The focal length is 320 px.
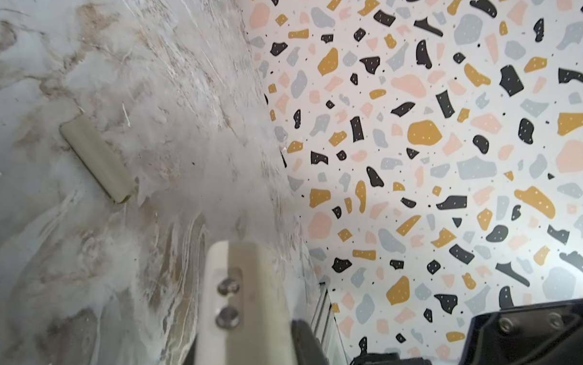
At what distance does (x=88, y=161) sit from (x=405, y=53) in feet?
2.305

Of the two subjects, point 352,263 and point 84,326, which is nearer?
point 84,326

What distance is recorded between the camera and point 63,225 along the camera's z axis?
0.165m

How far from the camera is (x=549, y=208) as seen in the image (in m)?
0.713

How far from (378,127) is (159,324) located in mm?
632

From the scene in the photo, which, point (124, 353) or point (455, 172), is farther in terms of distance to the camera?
point (455, 172)

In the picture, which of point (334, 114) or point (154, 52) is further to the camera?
point (334, 114)

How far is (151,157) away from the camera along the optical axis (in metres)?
0.255

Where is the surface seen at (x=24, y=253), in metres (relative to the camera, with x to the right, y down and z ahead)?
(-0.128, 0.032, 0.141)

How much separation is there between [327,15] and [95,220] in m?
0.708

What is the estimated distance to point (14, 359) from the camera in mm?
129

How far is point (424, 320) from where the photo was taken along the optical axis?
0.754m

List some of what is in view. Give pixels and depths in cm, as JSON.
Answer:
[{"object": "small flat pale cover plate", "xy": [97, 159], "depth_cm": 19.4}, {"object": "remote", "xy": [240, 335], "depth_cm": 6.6}]

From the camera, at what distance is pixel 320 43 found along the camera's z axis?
0.752 metres

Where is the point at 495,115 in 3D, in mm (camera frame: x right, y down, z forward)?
(410, -132, 715)

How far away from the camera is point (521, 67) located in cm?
70.2

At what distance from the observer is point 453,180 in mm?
733

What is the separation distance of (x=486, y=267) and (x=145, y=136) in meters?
0.727
